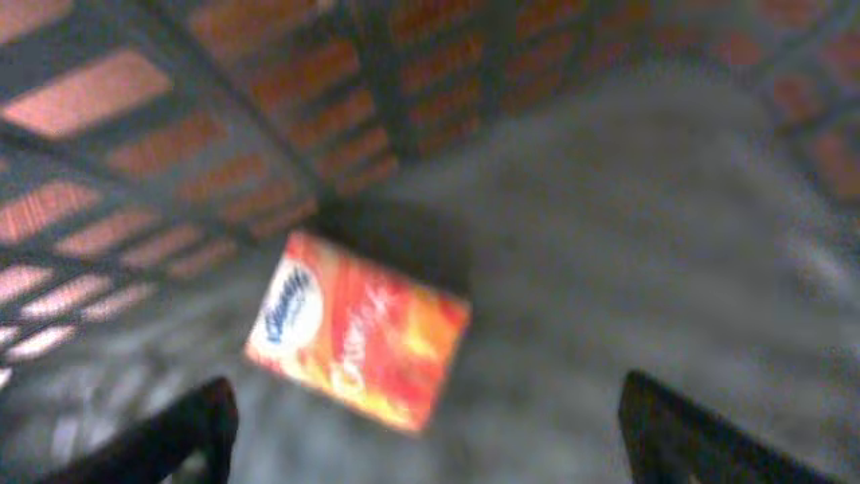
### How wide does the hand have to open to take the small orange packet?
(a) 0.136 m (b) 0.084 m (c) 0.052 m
(c) 0.052 m

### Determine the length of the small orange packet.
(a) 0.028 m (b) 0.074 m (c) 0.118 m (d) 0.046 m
(b) 0.074 m

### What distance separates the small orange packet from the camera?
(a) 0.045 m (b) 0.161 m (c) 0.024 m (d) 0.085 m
(b) 0.161 m

